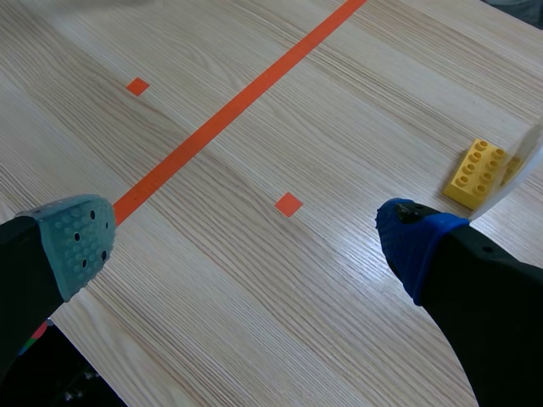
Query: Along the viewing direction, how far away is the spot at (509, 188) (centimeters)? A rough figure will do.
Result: 26 cm.
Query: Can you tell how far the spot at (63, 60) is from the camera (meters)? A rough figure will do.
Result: 0.38 m.
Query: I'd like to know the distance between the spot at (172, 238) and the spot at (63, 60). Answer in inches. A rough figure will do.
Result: 10 in.
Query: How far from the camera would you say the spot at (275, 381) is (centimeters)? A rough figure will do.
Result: 26 cm.
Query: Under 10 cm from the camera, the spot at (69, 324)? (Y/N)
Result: N.
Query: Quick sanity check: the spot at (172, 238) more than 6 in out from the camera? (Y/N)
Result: Y.
